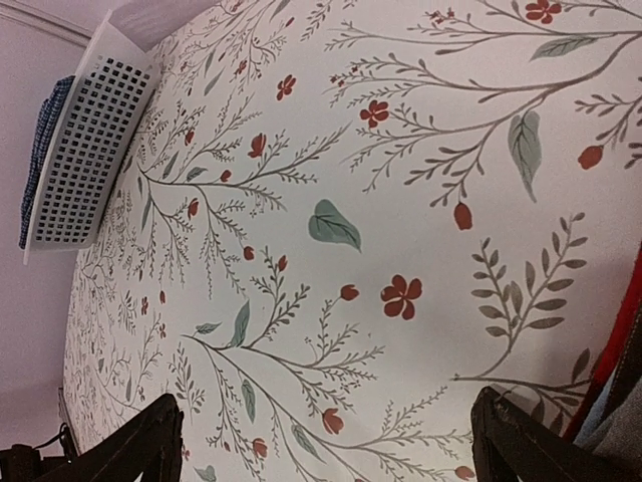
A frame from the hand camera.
1. What's the distance from the claw tips to the basket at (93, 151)? In cm, please.
around 41.1 cm
